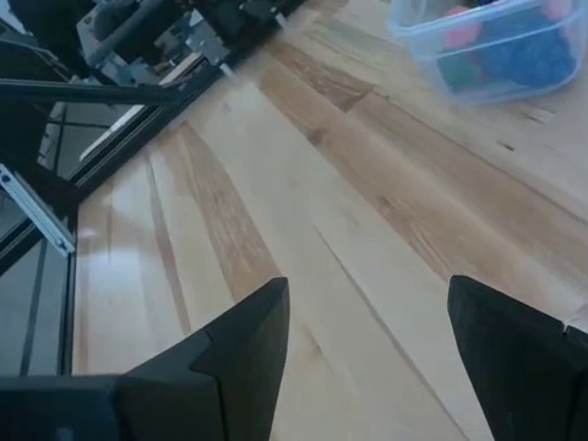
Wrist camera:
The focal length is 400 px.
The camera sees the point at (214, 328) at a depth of 7.6 centimeters.
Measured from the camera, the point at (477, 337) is 8.5 centimeters away.
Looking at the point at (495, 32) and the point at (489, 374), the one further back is the point at (495, 32).
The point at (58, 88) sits 54.9 centimeters from the camera.
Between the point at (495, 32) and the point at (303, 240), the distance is 19.4 centimeters.
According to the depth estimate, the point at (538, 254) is 20.7 centimeters from the camera.
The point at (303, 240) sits 32.0 centimeters from the camera.
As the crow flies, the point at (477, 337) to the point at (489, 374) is 0.8 centimeters.
